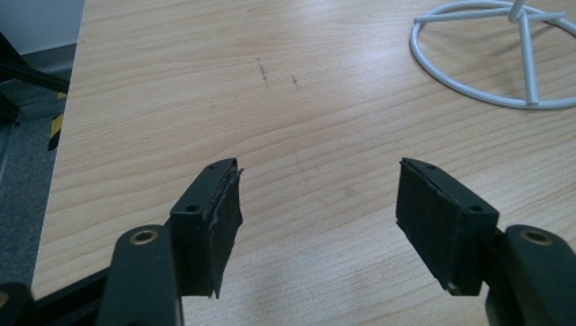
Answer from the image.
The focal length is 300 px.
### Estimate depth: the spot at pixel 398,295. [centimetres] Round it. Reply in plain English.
Roughly 13 centimeters from the viewpoint.

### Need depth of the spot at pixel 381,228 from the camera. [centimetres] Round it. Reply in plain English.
It's 15 centimeters away.

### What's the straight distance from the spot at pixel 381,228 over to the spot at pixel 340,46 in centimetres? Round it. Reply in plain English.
Somewhere around 16 centimeters.

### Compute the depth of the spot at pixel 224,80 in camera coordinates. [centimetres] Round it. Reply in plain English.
I'd say 23 centimeters.

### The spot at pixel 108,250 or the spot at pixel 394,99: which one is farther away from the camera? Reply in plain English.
That's the spot at pixel 394,99.

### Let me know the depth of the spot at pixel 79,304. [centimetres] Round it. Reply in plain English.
The camera is 6 centimeters from the spot at pixel 79,304.

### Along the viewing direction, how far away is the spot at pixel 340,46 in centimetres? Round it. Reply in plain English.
The spot at pixel 340,46 sits about 24 centimeters away.

